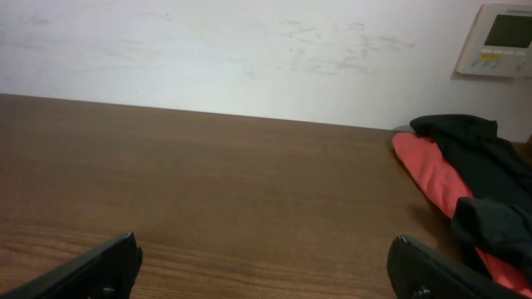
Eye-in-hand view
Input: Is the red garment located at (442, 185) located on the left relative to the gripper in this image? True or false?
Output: false
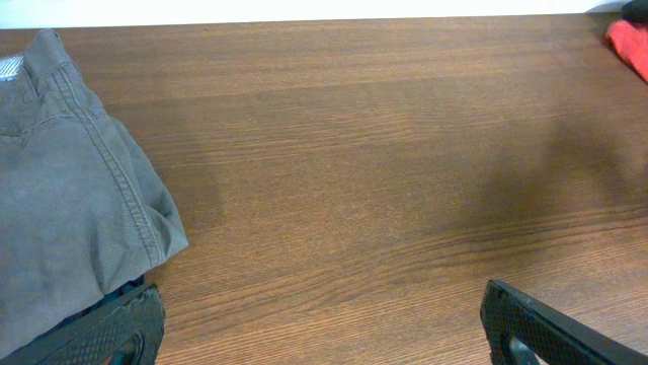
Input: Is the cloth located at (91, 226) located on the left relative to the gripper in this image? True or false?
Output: true
